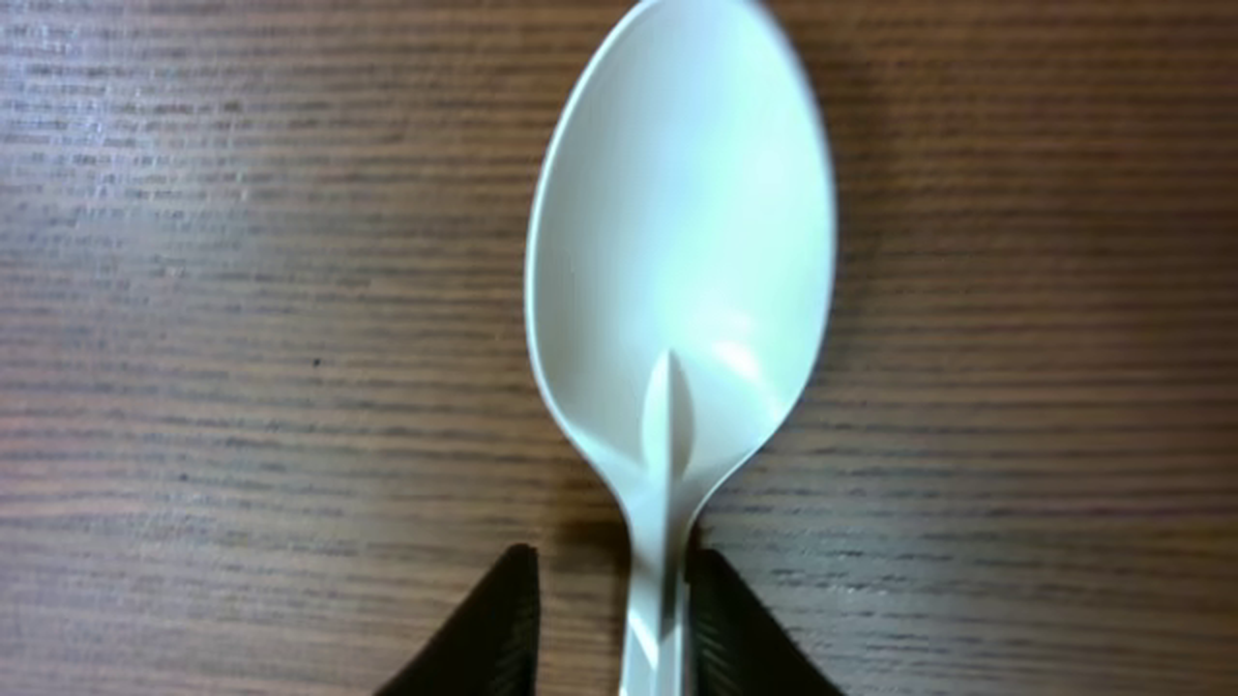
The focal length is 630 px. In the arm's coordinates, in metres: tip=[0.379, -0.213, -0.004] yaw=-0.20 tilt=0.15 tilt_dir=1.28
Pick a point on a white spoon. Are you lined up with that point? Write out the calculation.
White spoon: at (681, 263)
Spot straight below the gripper: (611, 551)
Offset right in the picture ≈ 0.009 m
Offset up in the picture ≈ 0.047 m
Picture right, in the arm's axes = (cos(yaw), sin(yaw)) = (cos(-0.20), sin(-0.20)) = (0.980, -0.199)
Picture up, in the arm's axes = (-sin(yaw), cos(yaw)) = (0.199, 0.980)
Move = offset right * picture right + offset up * picture up = 0.009 * (0.980, -0.199) + 0.047 * (0.199, 0.980) = (0.018, 0.044) m
New position = tip + move = (0.379, -0.213) + (0.018, 0.044) = (0.397, -0.169) m
Distance to move = sqrt(0.018^2 + 0.044^2) = 0.048 m
Lined up (within 0.02 m)? 0.048 >= 0.02, so no
